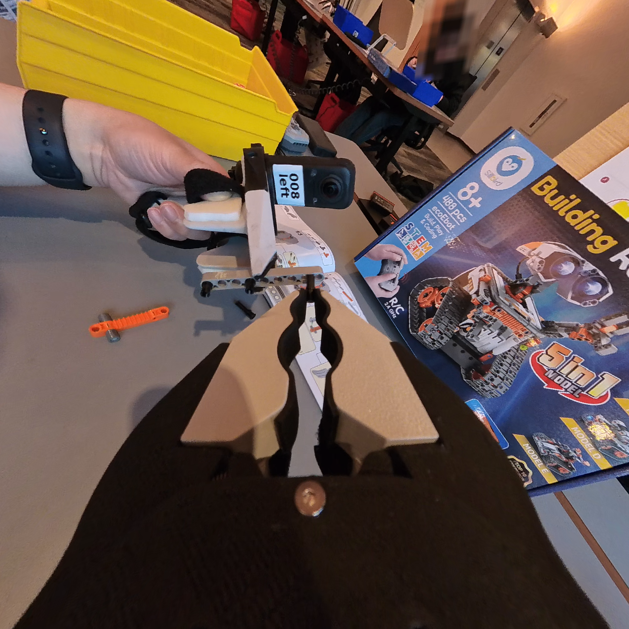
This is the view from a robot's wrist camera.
Operator: From this vantage point, how far off is the table at column 85, row 374?
Robot: around 18.7 cm
Operator: the depth at the beam at column 262, row 276?
Robot: around 15.0 cm
Operator: Which one is closer to the lens, the spot at column 142, row 85 or the spot at column 306, row 147, in this image?
Robot: the spot at column 142, row 85
